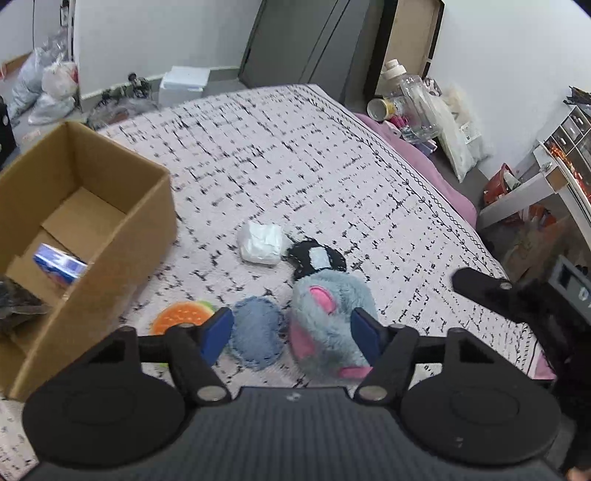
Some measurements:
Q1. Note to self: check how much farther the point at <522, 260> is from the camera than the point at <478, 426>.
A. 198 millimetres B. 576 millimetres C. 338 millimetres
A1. B. 576 millimetres

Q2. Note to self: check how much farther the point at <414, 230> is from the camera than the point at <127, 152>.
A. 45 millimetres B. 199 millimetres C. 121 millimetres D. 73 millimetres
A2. B. 199 millimetres

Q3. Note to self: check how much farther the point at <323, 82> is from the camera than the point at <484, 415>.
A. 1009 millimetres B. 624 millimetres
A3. A. 1009 millimetres

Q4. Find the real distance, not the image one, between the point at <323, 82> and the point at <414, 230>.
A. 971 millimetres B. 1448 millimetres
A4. A. 971 millimetres

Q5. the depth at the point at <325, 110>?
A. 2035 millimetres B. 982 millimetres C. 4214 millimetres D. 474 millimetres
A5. D. 474 millimetres

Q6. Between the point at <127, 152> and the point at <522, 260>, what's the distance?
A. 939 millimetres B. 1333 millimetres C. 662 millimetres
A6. A. 939 millimetres

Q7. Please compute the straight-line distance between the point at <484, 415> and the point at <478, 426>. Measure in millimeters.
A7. 4 millimetres

